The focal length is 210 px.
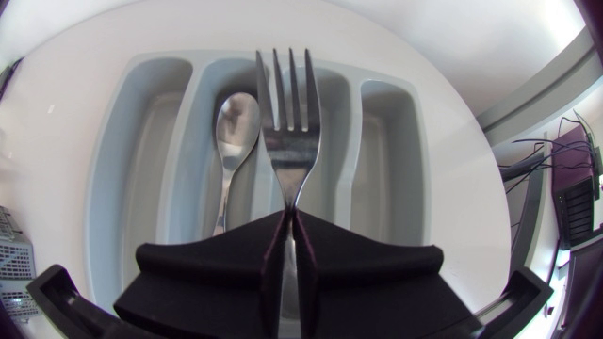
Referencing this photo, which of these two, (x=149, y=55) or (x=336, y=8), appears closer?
(x=149, y=55)

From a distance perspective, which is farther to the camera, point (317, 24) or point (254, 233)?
point (317, 24)

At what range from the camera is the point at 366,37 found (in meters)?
0.275

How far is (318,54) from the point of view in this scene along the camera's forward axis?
0.814ft

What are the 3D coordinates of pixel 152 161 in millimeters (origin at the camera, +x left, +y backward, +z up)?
(140, -180, -3)

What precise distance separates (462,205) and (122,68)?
1.638ft

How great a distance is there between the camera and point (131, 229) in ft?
0.517

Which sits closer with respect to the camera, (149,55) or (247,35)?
(149,55)

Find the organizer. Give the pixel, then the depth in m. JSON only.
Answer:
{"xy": [141, 141], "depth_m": 0.184}

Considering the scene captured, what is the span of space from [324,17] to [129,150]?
319 millimetres

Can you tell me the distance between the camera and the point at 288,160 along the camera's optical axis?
0.315 ft

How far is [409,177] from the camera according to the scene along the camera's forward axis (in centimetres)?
16.5

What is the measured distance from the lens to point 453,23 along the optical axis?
28.5 cm

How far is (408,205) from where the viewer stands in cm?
15.9

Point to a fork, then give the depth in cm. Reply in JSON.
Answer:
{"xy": [285, 141], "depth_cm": 9.8}

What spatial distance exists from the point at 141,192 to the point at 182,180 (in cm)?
7.6

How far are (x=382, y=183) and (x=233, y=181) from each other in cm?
13.9

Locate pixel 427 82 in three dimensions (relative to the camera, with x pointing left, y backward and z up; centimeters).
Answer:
(-20.4, -26.4, 11.6)

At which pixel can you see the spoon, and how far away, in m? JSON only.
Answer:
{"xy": [236, 122], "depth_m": 0.180}

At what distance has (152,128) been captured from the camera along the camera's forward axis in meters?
0.189
